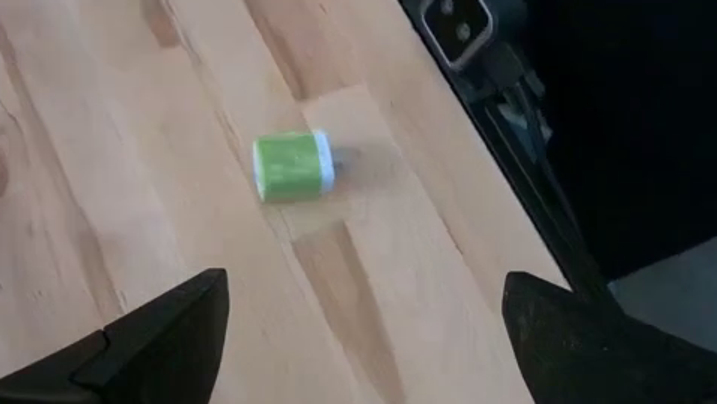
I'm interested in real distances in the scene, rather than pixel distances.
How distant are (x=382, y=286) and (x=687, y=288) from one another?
4.599 ft

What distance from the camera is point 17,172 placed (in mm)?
218

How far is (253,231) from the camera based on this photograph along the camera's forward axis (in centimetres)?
24.0

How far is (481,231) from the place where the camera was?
0.276 metres

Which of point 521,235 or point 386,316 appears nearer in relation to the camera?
point 386,316

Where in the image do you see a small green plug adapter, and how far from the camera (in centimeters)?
[294, 165], 22.7 centimeters

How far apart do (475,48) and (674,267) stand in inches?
53.27

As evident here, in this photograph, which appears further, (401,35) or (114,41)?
(401,35)

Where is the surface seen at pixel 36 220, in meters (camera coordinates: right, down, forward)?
(-0.150, 0.009, 0.213)

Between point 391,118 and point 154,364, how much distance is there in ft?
0.766

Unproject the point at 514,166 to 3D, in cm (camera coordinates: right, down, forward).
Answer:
(9.1, -2.0, 29.4)

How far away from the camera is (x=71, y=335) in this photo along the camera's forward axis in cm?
20.1

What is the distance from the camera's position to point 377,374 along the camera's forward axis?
233 mm

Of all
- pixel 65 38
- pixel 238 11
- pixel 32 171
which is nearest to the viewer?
pixel 32 171

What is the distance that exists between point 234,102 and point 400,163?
3.85 inches

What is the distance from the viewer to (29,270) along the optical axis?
0.206m

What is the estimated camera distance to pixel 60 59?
0.797ft

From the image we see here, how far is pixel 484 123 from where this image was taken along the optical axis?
0.299 metres
